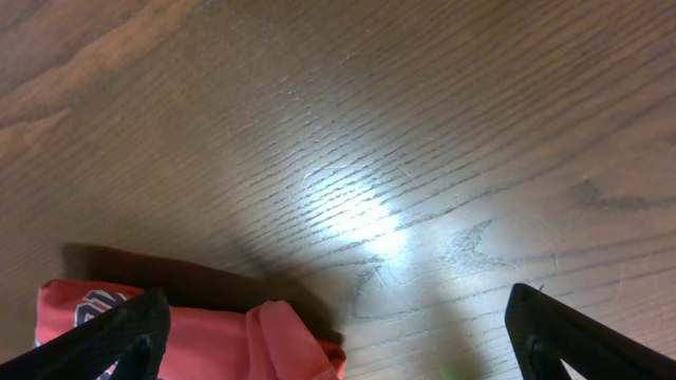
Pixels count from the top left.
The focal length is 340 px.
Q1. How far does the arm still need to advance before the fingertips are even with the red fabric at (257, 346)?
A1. I'd say 8.4cm.

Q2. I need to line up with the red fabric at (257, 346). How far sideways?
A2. Maybe 5.0cm left.

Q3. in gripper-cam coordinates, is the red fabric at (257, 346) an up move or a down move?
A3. Down, in the image.

